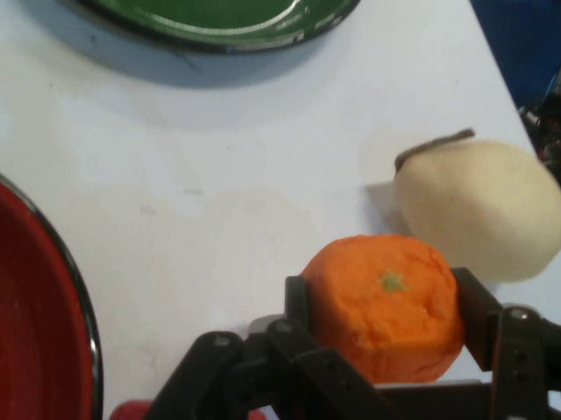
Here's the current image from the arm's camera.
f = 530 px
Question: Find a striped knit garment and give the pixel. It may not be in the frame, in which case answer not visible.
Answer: not visible

Question: Could you estimate how far the orange fruit seen at (386, 302) is from the camera (cm)? It may not be in the frame, in which case answer not visible.
Answer: Along the camera's viewing axis, the orange fruit seen at (386, 302) is 16 centimeters out.

